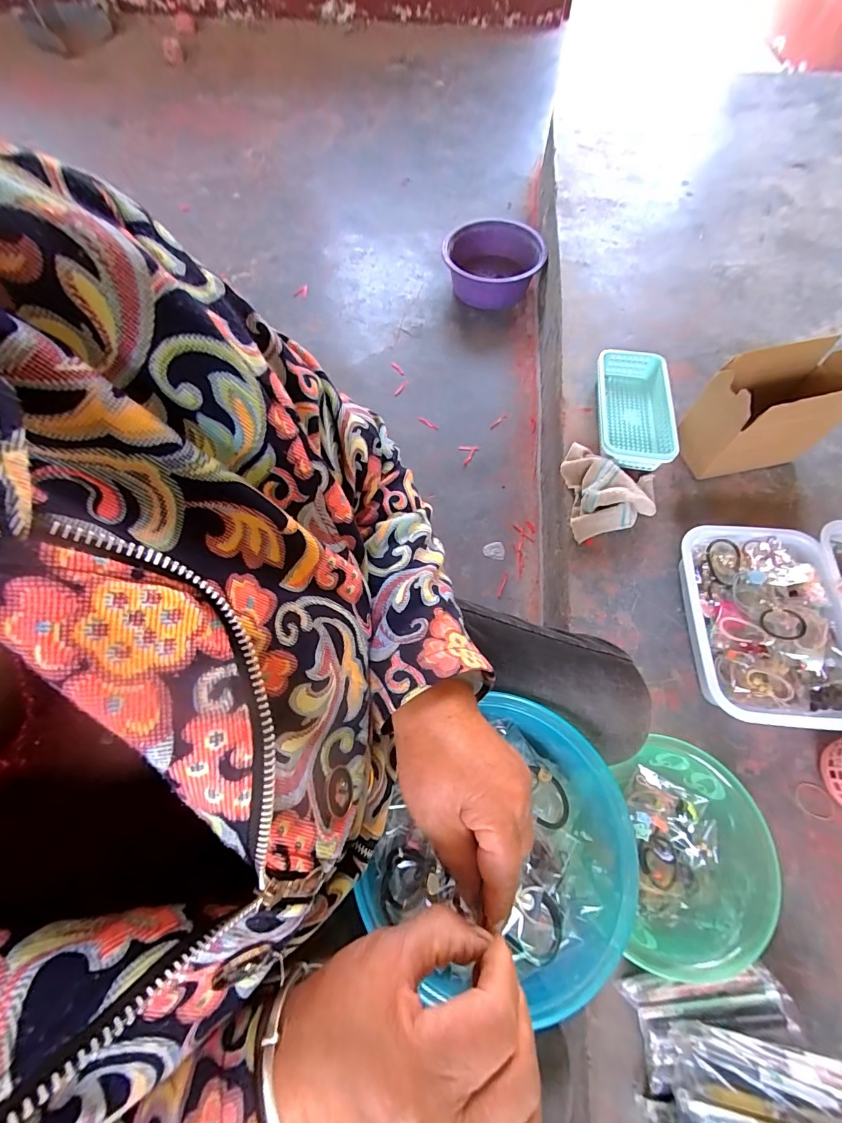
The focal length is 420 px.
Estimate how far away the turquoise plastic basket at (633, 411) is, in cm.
80.4
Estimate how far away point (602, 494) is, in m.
0.720
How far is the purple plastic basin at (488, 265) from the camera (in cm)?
121.3
